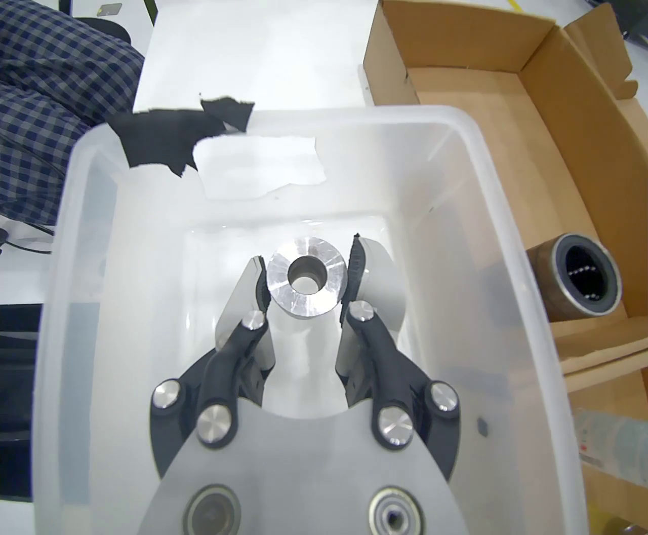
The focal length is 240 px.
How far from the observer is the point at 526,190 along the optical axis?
0.23 meters

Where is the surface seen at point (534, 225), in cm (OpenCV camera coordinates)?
(20.2, -3.0, 21.5)

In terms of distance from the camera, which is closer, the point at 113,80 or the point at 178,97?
the point at 178,97

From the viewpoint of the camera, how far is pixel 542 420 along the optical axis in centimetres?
8.5

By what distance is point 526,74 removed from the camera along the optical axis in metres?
0.27

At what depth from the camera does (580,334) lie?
182mm

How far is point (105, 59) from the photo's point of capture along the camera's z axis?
335 millimetres

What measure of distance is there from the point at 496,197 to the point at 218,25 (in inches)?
14.52

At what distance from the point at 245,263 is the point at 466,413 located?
0.17 meters

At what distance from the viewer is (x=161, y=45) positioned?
0.862ft

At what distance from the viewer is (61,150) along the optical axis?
30.9 cm

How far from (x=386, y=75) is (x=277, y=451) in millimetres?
268

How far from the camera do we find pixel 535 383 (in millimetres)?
89

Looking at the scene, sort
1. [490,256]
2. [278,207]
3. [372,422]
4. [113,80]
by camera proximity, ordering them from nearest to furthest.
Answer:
[372,422], [490,256], [278,207], [113,80]

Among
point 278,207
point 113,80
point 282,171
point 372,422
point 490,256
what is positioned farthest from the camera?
point 113,80

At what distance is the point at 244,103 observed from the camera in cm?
10.8

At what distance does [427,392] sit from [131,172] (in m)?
0.17

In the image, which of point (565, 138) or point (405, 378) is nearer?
point (405, 378)

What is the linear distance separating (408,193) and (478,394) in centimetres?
13.0

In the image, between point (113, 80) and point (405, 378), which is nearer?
point (405, 378)

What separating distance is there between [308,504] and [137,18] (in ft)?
6.25

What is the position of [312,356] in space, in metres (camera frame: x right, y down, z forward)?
(-0.005, 0.072, 0.175)

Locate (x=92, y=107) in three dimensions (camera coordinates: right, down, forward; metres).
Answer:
(-0.363, -0.241, 0.357)
